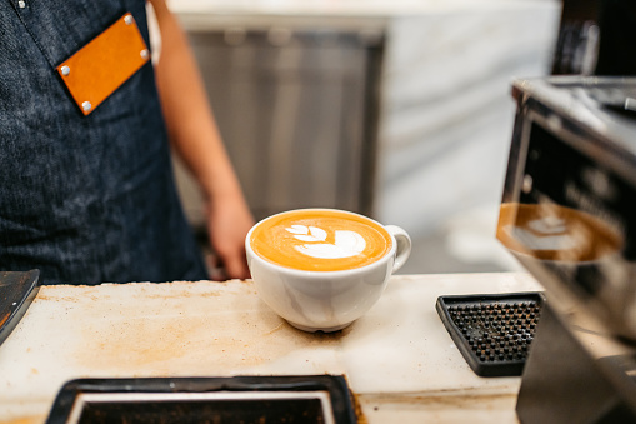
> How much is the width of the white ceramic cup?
approx. 10.9 centimeters
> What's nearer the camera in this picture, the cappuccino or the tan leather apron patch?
the cappuccino
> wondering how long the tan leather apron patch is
approx. 8.9 centimeters
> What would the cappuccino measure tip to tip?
approx. 10.6 centimeters
